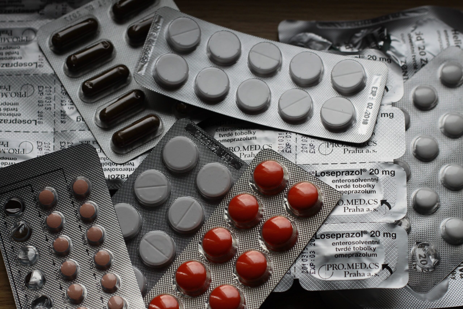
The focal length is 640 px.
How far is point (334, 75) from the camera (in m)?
0.238
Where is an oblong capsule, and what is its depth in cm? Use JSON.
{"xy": [136, 133], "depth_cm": 23.7}
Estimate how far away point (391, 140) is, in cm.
23.0
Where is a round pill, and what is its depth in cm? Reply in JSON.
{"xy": [156, 249], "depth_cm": 22.6}
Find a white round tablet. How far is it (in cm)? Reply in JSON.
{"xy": [214, 180], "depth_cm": 23.0}
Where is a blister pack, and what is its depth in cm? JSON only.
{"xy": [261, 78], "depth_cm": 24.1}
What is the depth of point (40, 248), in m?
0.222
